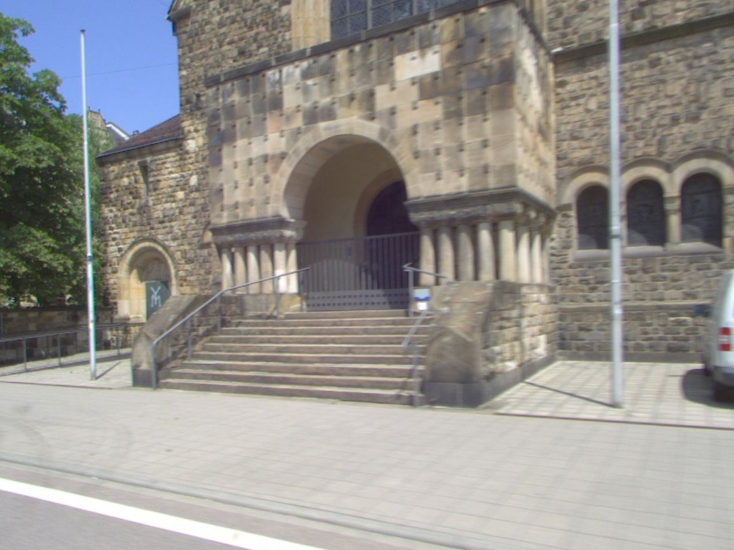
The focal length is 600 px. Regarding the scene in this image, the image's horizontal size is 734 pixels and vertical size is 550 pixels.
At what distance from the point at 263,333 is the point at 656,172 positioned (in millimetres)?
9013

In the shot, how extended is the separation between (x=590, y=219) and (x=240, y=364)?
8.62 metres

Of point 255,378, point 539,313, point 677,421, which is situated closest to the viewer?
point 677,421

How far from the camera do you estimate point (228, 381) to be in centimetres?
1132

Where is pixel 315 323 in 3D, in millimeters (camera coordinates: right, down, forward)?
(-1102, 989, 12689)

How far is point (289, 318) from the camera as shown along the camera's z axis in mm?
13385

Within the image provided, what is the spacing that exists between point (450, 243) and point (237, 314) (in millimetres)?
5311

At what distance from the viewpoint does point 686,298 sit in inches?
516

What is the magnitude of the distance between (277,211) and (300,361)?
383cm

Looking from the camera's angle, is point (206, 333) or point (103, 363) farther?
point (103, 363)

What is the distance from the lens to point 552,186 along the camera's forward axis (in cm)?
1406

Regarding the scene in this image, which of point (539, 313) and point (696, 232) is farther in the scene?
point (696, 232)

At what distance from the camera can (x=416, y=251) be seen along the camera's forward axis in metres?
13.1

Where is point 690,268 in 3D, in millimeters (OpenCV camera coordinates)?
(6701, -103, 13104)

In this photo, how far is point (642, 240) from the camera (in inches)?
547

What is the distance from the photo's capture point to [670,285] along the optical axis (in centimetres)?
1326

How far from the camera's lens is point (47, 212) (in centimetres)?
1861

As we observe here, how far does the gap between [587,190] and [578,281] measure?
205 cm

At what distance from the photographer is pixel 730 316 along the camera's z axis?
8.30 meters

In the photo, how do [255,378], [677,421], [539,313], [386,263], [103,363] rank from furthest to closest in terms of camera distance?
[103,363], [386,263], [539,313], [255,378], [677,421]

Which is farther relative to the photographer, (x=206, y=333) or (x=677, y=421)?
(x=206, y=333)

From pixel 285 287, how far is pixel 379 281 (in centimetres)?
311

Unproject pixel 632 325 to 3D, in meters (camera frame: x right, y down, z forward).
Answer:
(5.72, 1.07, 13.45)
